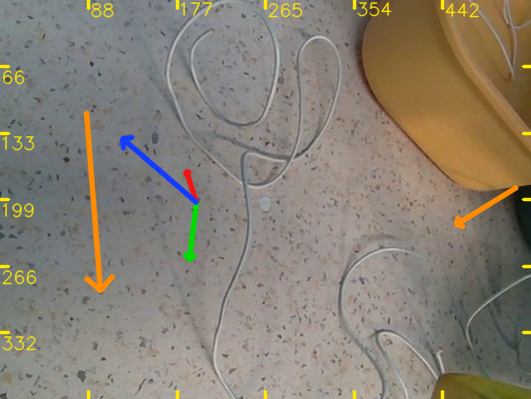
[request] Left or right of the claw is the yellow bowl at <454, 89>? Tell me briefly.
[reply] From what I can see, right.
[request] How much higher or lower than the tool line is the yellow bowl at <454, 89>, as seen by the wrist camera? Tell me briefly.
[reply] Shift 1.5 inches up to line up.
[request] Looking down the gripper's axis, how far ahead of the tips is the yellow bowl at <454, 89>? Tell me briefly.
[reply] Approximately 6.6 inches.
